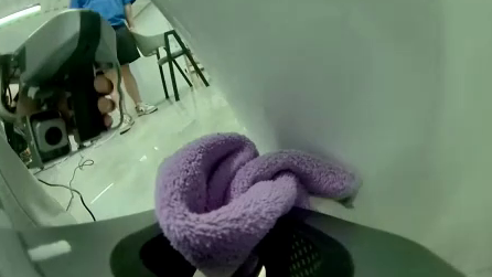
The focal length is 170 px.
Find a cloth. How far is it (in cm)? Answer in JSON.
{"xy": [221, 196], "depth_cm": 8.5}
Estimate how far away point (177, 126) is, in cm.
92.1
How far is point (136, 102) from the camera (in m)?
1.633
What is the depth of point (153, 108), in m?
1.538
